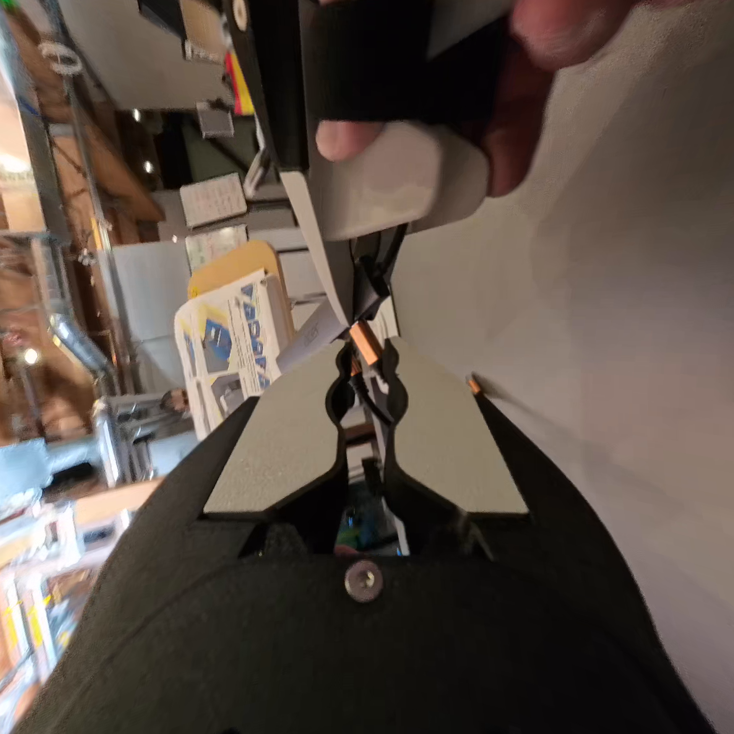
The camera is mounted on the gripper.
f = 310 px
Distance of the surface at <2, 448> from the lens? Somewhere near 183.7 cm.
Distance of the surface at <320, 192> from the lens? Somewhere near 10.8 cm.
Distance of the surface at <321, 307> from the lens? Somewhere near 16.8 cm.
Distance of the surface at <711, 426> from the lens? Somewhere near 12.9 cm.
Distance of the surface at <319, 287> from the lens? Somewhere near 478.7 cm.
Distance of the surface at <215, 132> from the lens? Somewhere near 307.6 cm.
